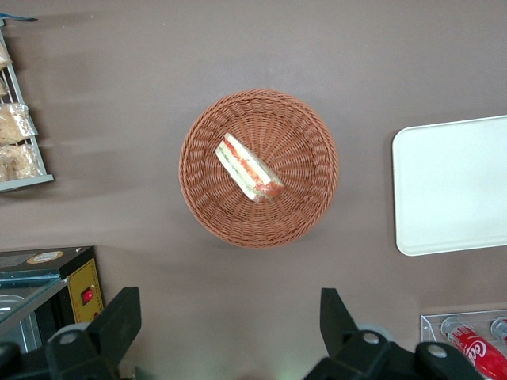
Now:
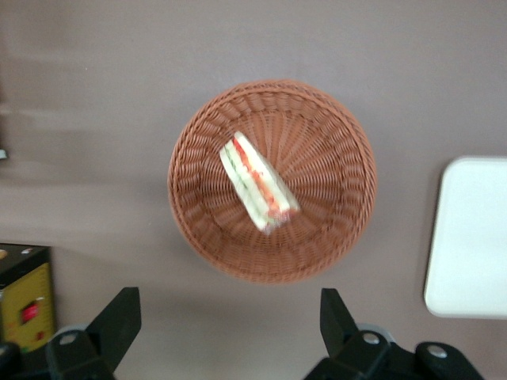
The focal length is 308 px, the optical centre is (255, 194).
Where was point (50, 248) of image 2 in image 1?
[94, 246]
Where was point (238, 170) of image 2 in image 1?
[231, 161]
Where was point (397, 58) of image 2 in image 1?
[340, 59]
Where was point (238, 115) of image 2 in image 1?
[225, 120]
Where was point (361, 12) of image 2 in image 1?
[307, 29]
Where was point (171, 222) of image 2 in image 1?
[185, 212]
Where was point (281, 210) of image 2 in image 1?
[265, 183]
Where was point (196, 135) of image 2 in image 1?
[196, 140]
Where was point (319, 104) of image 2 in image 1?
[284, 103]
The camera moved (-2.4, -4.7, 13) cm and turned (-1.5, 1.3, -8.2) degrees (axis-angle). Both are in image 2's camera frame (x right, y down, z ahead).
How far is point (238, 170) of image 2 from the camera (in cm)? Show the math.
Same point in image 1: (231, 161)
Lens distortion: small
Without the rotation = (231, 161) rotated by (1.5, -1.3, 8.2) degrees = (229, 149)
Disparity in y = 149 − 170 = -21 px
Pixels from centre = 149 − 194 = -45 px
Depth = (focal length × move down − pixels from centre × move ahead) ÷ disparity = (308 × (-4.7) − (-45) × 13) ÷ (-21) = (-1447.6 − (-585)) ÷ (-21) = -862.6 ÷ (-21) = 41.1 cm
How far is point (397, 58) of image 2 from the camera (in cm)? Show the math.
Same point in image 1: (340, 59)
Lens distortion: small
Without the rotation = (340, 59) rotated by (1.5, -1.3, 8.2) degrees = (352, 63)
Disparity in x = 352 − 397 = -45 px
Pixels from centre = 352 − 255 = 97 px
Depth = (focal length × move right − pixels from centre × move ahead) ÷ disparity = (308 × (-2.4) − 97 × 13) ÷ (-45) = (-739.2 − 1261) ÷ (-45) = -2000.2 ÷ (-45) = 44.4 cm
